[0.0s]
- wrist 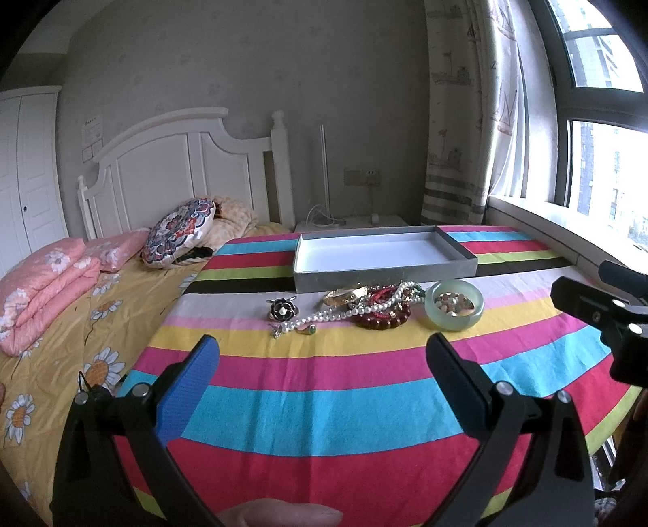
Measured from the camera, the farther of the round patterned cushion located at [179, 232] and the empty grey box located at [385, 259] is the round patterned cushion.
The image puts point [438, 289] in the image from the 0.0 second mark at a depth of 30 cm.
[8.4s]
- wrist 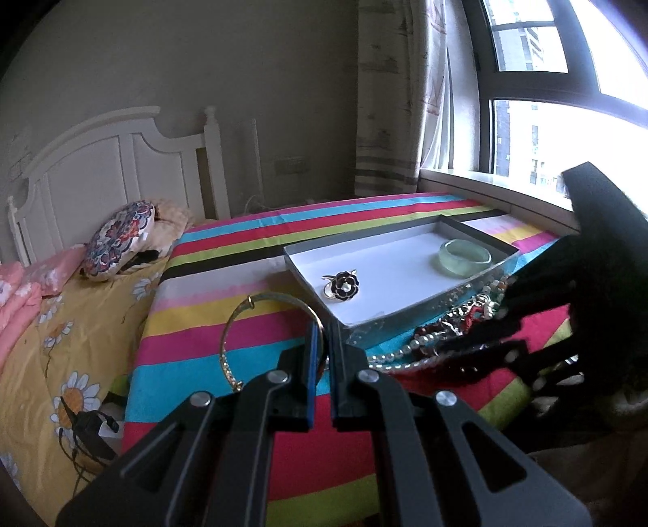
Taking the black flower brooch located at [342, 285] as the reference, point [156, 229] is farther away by 53 cm.
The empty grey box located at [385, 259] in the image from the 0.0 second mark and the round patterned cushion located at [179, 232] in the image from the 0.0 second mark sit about 75 cm from each other.
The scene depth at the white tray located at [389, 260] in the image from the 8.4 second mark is 33 cm.
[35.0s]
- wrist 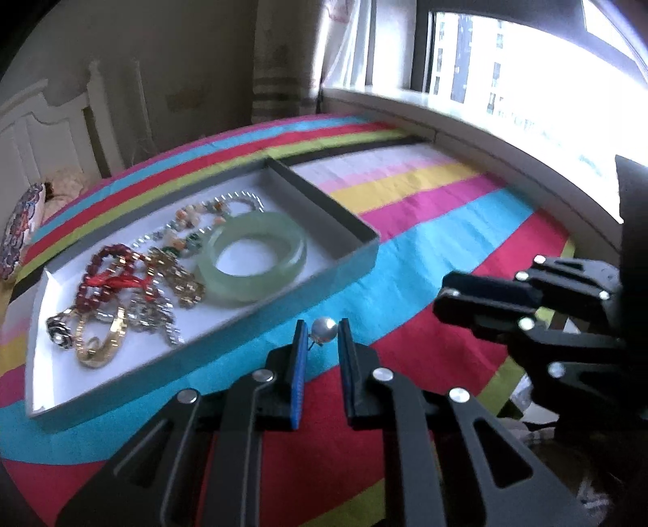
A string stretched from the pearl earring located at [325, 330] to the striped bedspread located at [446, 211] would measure 20 cm.
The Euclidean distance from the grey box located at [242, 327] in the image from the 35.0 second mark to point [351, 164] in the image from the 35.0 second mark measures 26 cm.
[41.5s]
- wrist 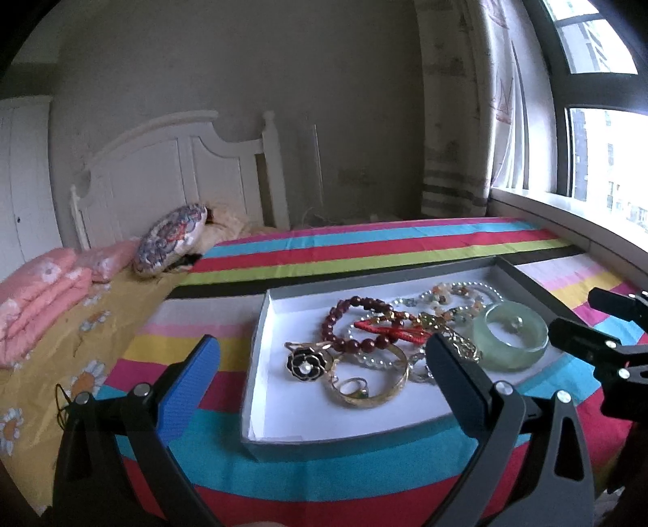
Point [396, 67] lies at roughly 88 cm from the camera.
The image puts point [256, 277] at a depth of 36 cm.
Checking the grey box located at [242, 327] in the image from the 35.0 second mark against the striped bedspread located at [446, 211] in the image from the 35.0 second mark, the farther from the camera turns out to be the striped bedspread.
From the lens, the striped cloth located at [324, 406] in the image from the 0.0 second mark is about 19 cm away.
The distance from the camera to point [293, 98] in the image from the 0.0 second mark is 98 cm.
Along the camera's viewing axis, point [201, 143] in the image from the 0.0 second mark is 104 cm out.
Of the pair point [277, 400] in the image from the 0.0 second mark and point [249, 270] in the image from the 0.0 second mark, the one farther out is point [249, 270] in the image from the 0.0 second mark.
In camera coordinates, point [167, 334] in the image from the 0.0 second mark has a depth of 28 cm.
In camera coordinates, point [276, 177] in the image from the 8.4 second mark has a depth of 117 cm.
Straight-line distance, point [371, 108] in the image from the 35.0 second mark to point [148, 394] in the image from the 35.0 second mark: 66 cm.
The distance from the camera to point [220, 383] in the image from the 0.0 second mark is 22 cm.
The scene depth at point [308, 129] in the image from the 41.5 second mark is 101 cm.
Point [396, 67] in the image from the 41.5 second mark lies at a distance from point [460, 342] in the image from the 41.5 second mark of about 127 cm.
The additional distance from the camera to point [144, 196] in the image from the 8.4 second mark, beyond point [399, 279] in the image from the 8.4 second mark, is 66 cm.
